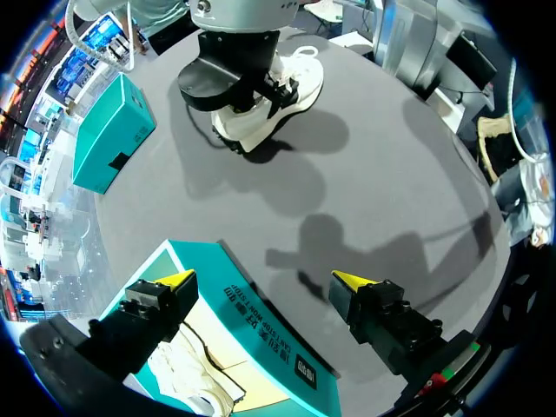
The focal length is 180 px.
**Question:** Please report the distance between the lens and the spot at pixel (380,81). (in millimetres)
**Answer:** Roughly 334 mm from the viewpoint.

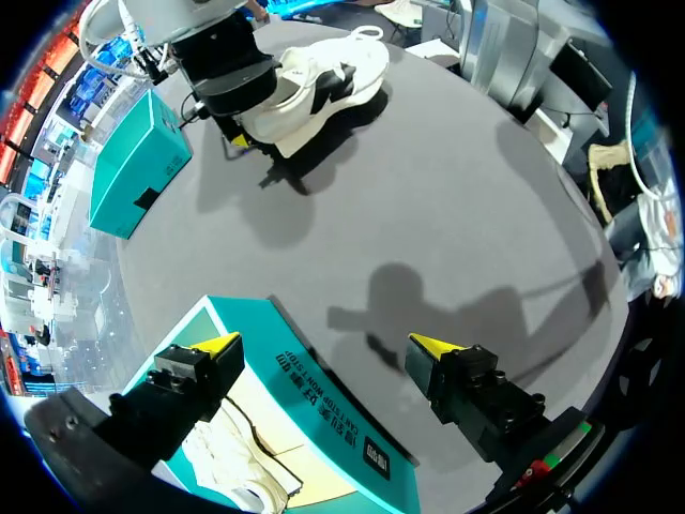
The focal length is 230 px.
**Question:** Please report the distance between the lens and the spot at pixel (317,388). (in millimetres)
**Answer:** Roughly 234 mm from the viewpoint.

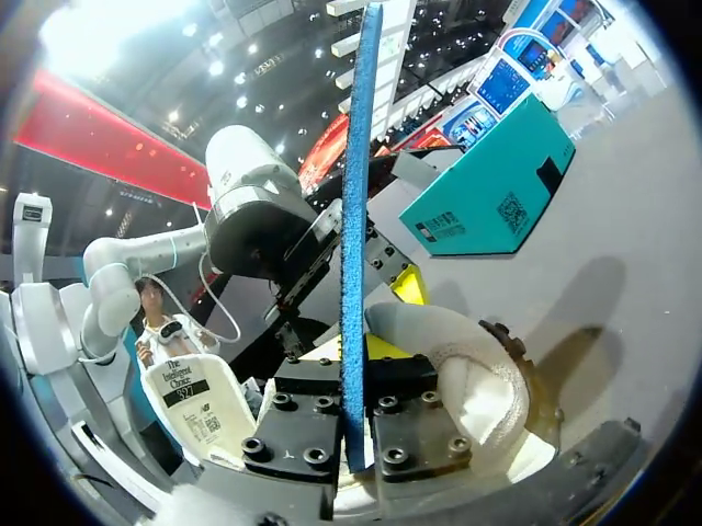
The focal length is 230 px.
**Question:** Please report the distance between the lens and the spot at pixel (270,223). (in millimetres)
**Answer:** Roughly 158 mm from the viewpoint.

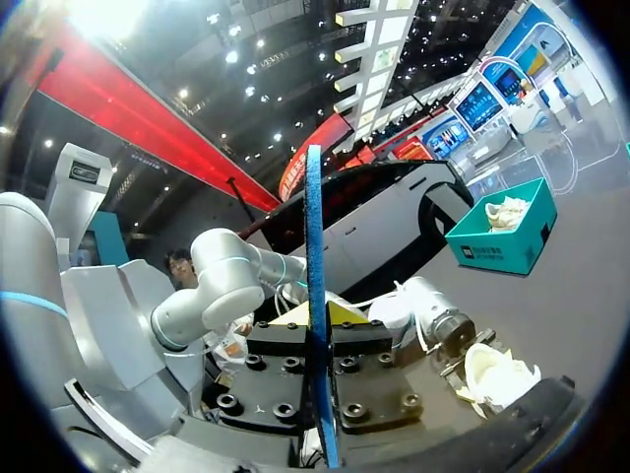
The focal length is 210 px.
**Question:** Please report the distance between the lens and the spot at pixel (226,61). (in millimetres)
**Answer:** Roughly 3377 mm from the viewpoint.

